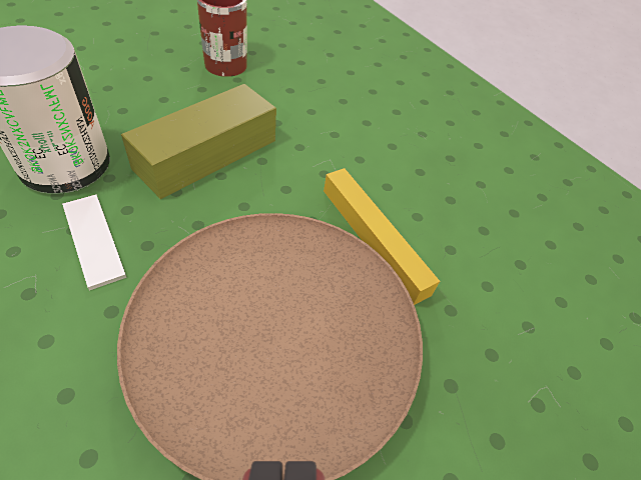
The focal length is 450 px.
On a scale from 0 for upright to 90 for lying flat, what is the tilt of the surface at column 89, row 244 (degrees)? 90
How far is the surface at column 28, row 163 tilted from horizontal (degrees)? 90
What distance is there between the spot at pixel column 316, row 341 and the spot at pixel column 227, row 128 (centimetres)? 20
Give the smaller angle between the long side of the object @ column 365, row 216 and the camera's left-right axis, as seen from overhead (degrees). 59
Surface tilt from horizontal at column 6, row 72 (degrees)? 2
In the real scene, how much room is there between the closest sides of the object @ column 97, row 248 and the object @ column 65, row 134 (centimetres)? 1
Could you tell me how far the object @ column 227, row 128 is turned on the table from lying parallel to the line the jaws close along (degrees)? 44
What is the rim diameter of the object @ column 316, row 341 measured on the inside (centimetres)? 20
